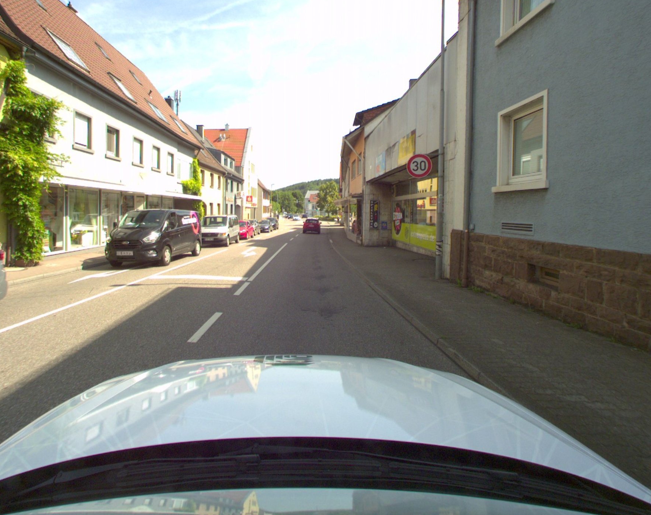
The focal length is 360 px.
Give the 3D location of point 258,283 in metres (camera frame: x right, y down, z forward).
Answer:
(-1.67, 0.61, 8.63)

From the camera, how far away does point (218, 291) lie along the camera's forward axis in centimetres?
747

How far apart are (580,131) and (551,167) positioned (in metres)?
0.69

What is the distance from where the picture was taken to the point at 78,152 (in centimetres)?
1230

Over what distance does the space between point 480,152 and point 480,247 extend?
1952 millimetres

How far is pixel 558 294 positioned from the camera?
583cm

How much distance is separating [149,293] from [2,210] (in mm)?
6377

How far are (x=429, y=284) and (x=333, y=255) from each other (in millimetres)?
8817

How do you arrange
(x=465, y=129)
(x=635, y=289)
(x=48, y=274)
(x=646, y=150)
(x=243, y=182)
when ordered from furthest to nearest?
(x=243, y=182), (x=48, y=274), (x=465, y=129), (x=635, y=289), (x=646, y=150)

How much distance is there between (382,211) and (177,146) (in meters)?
13.8

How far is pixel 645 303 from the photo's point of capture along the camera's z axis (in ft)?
15.7

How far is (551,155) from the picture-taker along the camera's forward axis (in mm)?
5887

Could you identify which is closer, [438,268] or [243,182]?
[438,268]

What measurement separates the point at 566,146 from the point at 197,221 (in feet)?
41.0

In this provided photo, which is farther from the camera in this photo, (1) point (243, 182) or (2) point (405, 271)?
(1) point (243, 182)

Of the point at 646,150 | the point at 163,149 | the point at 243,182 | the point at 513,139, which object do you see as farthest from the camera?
the point at 243,182

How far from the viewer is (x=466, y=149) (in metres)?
8.30

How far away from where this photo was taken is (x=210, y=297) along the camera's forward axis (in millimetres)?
6906

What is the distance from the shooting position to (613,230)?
16.1ft

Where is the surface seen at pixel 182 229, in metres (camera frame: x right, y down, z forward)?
(-5.26, -1.01, 12.51)

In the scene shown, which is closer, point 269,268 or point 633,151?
point 633,151

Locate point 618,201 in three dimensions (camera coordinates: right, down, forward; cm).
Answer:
(347, -70, 480)

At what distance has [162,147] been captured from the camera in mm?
19799
